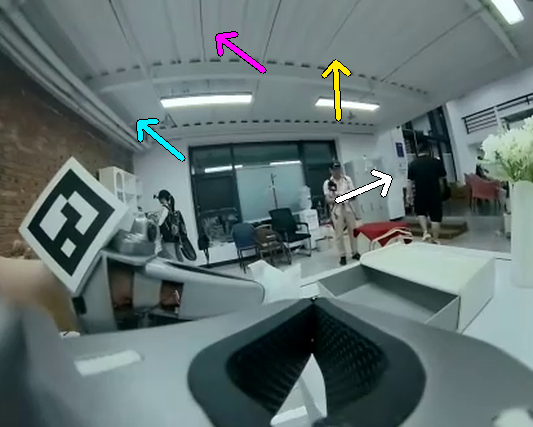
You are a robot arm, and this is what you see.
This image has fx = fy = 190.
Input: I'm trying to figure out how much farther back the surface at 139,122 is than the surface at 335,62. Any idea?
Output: about 107cm
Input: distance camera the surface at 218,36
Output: about 163cm
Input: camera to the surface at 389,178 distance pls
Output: about 385cm
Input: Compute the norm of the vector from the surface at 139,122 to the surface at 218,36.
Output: about 228cm
